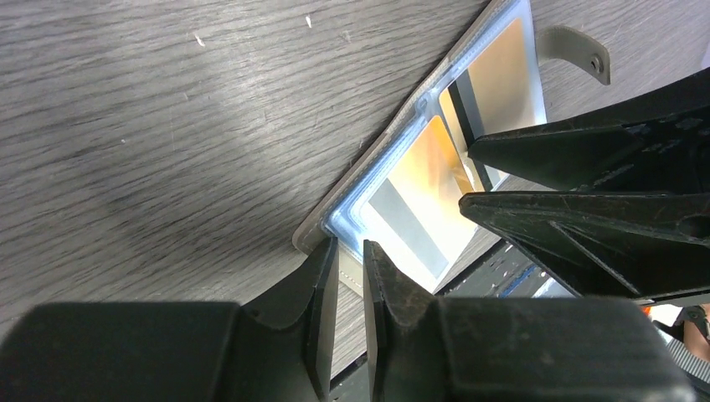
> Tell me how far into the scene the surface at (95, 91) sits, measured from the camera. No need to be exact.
Estimated at 0.09m.
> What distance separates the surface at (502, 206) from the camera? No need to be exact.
Looks like 0.15m.
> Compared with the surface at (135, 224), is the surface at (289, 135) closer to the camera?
No.
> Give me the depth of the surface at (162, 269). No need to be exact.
That's 0.11m.
